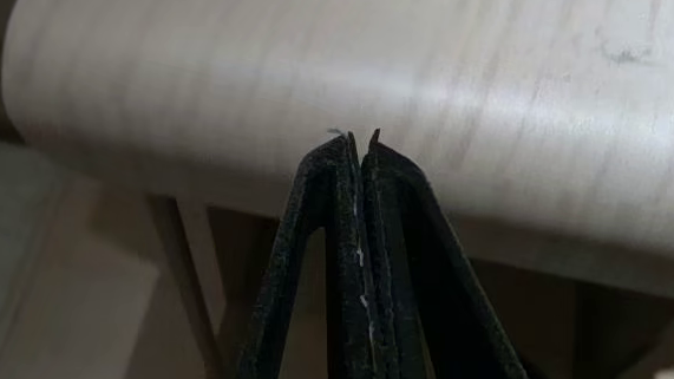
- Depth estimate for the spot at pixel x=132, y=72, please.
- 28.5 cm.
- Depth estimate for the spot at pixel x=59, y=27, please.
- 28.6 cm.
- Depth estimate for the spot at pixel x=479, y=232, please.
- 29.7 cm.
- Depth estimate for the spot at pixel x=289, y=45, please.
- 28.7 cm.
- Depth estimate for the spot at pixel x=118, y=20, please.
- 28.8 cm.
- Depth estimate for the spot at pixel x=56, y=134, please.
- 29.9 cm.
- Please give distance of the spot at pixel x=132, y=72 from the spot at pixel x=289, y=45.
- Looks like 6.0 cm.
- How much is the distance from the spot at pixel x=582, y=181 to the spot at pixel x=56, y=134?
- Estimated: 20.1 cm.
